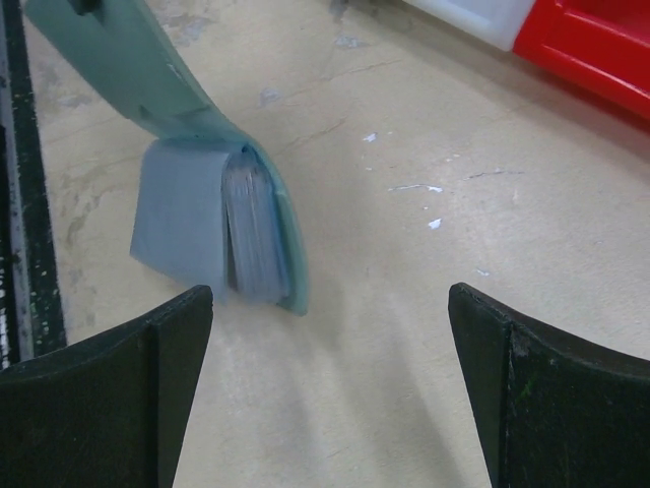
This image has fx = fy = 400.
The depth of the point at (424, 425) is 19 cm.
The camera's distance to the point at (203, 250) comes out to 17 cm.
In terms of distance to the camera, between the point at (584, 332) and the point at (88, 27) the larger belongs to the point at (584, 332).
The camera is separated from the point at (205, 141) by 16 cm.
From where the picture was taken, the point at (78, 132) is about 31 cm away.
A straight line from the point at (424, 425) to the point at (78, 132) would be 33 cm long.
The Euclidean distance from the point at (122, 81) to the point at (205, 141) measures 4 cm.
